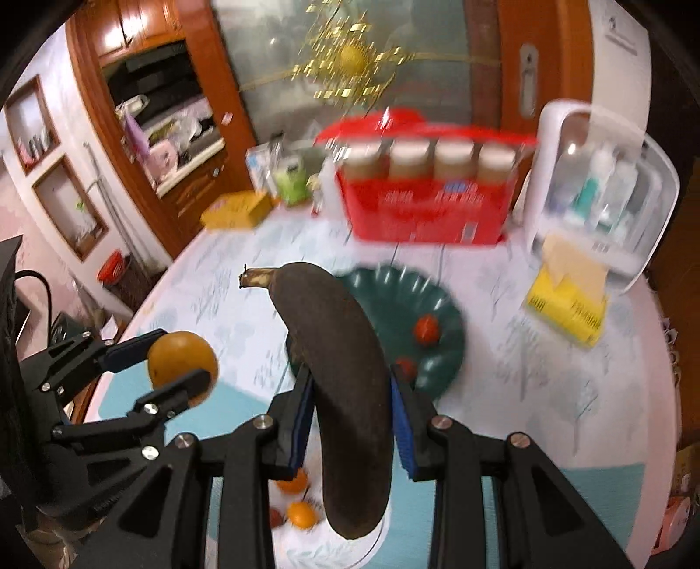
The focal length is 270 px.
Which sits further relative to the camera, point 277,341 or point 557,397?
point 277,341

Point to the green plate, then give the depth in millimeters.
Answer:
(442, 306), 362 millimeters

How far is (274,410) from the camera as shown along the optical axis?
8.6 cm

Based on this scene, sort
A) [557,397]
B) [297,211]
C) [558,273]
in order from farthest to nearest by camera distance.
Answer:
[297,211], [558,273], [557,397]

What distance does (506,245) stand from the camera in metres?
0.439

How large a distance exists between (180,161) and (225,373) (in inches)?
56.79

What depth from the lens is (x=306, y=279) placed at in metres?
0.117

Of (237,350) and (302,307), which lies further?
(237,350)

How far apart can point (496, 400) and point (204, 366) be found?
319mm

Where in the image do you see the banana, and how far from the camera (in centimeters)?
[337,385], 10.0 centimeters

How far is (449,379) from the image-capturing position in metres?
0.291

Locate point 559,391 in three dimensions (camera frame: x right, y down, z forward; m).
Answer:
(0.282, 0.123, 0.265)

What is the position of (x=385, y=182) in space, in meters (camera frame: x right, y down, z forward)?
(0.050, -0.173, 0.362)

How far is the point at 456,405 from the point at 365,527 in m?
0.236

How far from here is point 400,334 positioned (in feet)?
1.186

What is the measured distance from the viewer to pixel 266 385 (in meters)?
0.352

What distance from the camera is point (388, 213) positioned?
1.361 ft

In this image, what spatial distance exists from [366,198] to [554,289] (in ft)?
1.034

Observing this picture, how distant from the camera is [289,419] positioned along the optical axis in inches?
3.17
